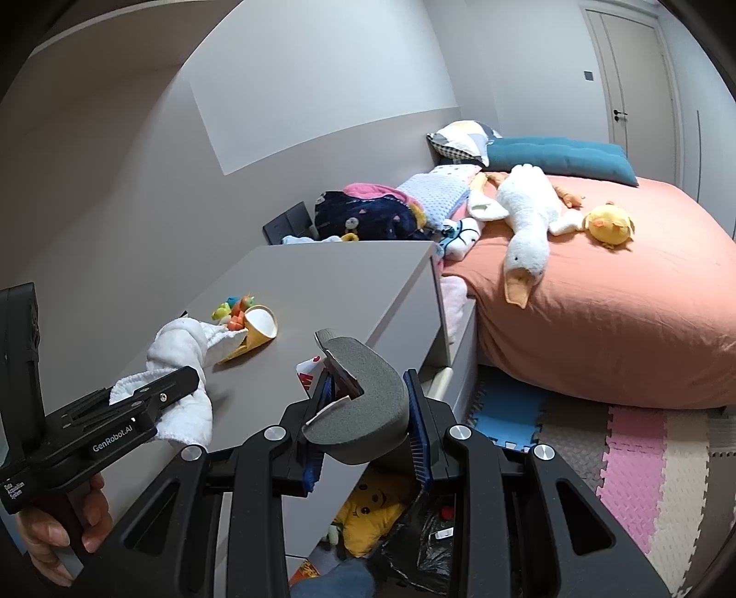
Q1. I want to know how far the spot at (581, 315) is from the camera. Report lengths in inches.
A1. 24.9 inches

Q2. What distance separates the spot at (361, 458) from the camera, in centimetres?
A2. 8.4 centimetres

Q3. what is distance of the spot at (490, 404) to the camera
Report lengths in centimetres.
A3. 94.5 centimetres

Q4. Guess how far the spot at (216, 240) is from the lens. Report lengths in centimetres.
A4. 61.2 centimetres

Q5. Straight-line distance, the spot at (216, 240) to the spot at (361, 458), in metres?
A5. 0.683 metres

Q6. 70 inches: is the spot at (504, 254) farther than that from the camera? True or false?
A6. false

